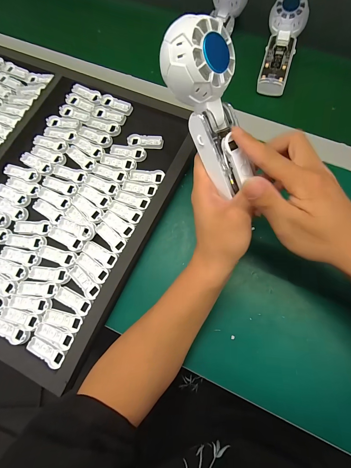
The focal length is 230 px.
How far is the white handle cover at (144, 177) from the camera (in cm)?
35.1
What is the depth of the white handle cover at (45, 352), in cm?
30.0
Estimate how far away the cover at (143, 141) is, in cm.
37.4
